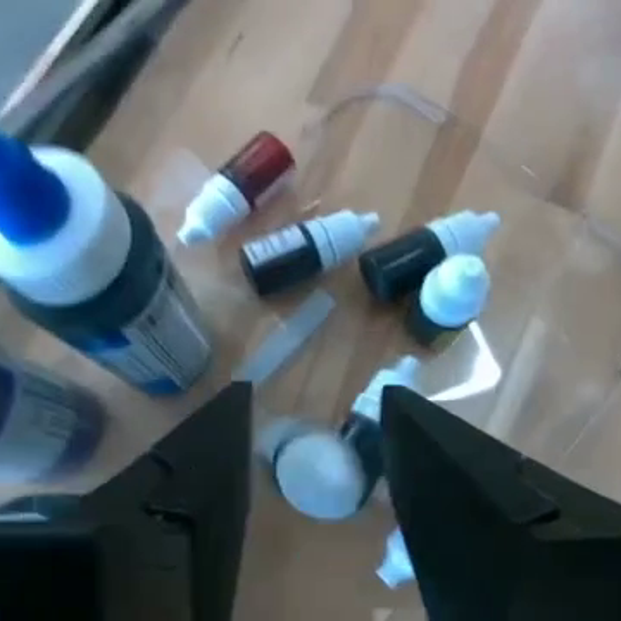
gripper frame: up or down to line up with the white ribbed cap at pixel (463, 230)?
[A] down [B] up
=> B
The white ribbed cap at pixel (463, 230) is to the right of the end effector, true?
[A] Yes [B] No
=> A
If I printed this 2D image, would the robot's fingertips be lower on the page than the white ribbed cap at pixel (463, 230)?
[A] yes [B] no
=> A
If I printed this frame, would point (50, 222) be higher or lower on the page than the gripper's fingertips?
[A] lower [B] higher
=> B
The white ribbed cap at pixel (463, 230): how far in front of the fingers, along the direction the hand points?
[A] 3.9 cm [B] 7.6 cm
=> B
